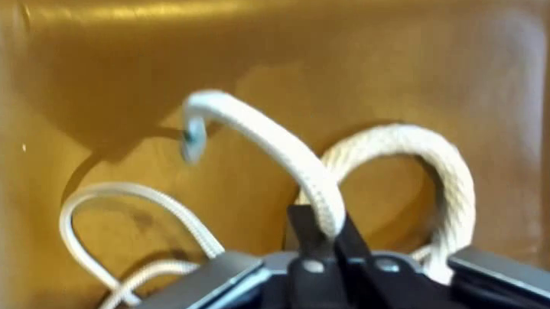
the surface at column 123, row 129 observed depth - 12.7in
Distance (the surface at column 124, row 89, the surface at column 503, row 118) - 9.8in
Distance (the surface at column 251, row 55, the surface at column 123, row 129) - 3.5in
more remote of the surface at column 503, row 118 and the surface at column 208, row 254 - The surface at column 503, row 118
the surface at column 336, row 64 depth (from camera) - 14.1in
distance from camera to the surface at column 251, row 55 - 13.5in
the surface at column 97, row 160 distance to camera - 12.5in
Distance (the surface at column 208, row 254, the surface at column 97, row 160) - 3.4in
